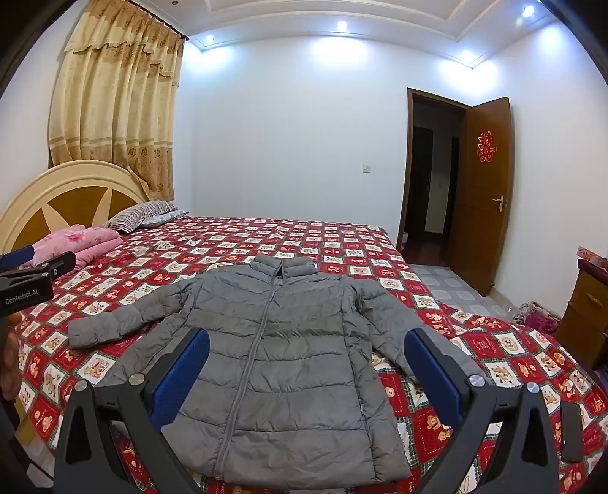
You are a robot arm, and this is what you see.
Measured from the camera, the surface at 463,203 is 2.26 m away.
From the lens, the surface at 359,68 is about 1.86 m away.
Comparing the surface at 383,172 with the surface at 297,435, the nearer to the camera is the surface at 297,435.
